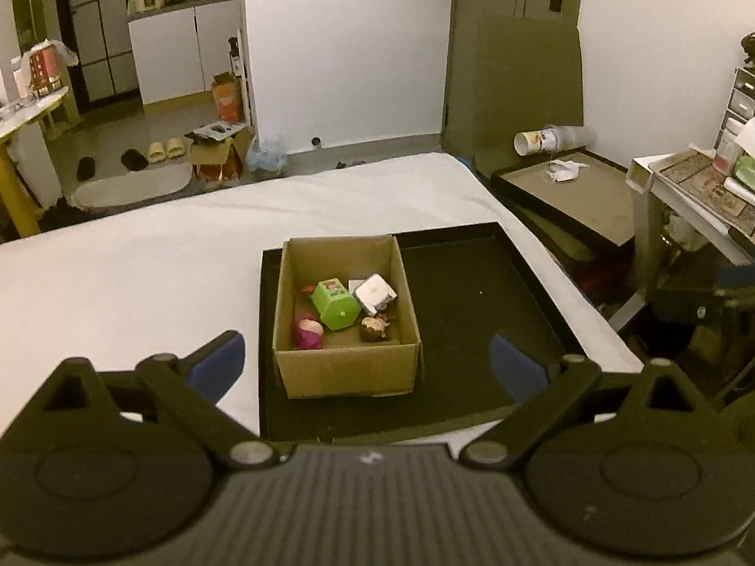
Input: will need to grip the green block at x=334, y=302, how wide is it
Report lengths in centimeters.
Output: about 6.7 cm
Input: What is the Euclidean distance between the black tray at x=472, y=285 and the green block at x=334, y=302? Report lengths in centimeters.
Output: about 21.3 cm
Input: Who's closer to the camera, the green block at x=334, y=302 or the black tray at x=472, y=285?
Output: the green block
